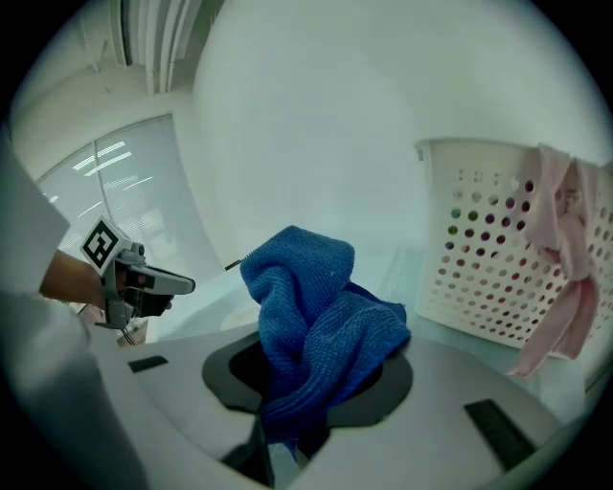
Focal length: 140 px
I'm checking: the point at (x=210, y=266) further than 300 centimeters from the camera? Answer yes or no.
no
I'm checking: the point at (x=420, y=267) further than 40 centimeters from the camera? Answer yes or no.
no
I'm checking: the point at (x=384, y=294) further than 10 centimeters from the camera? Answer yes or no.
yes
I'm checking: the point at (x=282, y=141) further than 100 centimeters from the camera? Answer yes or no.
no
